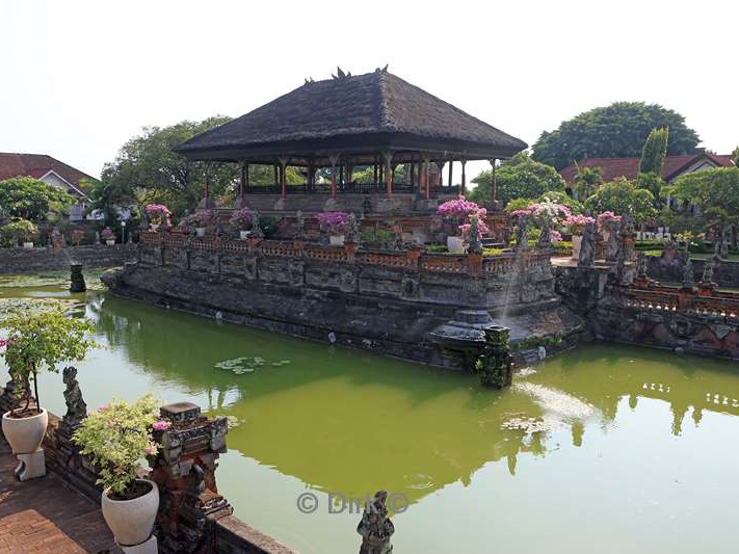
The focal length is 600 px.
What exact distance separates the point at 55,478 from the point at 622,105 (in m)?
66.0

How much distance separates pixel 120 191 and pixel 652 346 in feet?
108

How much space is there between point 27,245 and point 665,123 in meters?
57.1

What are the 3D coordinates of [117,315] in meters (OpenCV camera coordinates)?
(-9.62, 1.47, 22.66)

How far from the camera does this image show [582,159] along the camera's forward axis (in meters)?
59.5

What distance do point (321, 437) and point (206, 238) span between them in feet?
48.2

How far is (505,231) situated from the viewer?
23.8m

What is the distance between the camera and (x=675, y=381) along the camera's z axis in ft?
47.8

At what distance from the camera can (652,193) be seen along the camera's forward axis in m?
36.9

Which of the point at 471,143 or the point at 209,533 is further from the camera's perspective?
the point at 471,143

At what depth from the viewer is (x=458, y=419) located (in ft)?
39.2

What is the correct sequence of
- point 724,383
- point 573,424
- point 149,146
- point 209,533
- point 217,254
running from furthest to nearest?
point 149,146 > point 217,254 > point 724,383 > point 573,424 > point 209,533

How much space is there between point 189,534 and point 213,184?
33.5 meters

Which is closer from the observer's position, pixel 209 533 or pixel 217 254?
pixel 209 533

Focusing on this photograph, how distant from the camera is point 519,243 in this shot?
55.4 feet

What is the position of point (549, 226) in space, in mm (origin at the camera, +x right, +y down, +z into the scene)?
(5833, -1654, 19423)

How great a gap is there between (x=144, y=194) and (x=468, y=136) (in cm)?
2585

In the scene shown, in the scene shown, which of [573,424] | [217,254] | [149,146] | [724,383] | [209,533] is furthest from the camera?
[149,146]

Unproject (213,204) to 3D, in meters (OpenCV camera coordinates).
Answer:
(-8.13, -3.79, 30.96)

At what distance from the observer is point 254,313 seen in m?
20.1

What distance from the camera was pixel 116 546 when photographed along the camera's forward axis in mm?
6080

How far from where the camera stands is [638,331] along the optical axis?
17.4 metres

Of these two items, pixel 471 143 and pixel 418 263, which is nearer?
pixel 418 263
